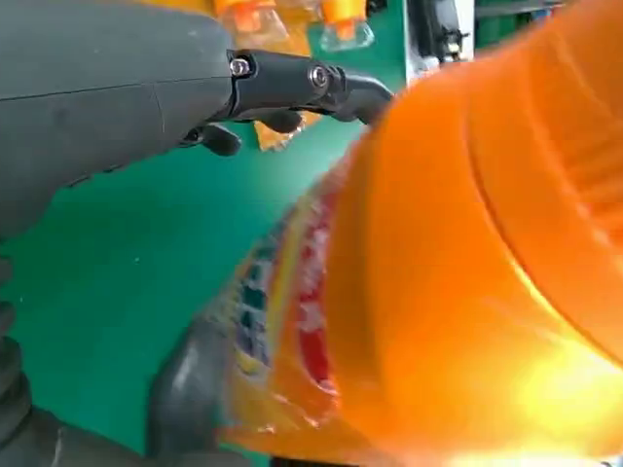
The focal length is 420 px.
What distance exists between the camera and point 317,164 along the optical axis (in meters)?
0.535

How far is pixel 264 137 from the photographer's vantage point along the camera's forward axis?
43.8cm

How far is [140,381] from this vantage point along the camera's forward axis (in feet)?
1.100

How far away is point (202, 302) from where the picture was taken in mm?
389

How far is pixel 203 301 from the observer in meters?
0.391

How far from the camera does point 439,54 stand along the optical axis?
0.733 m

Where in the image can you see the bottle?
(500,253)
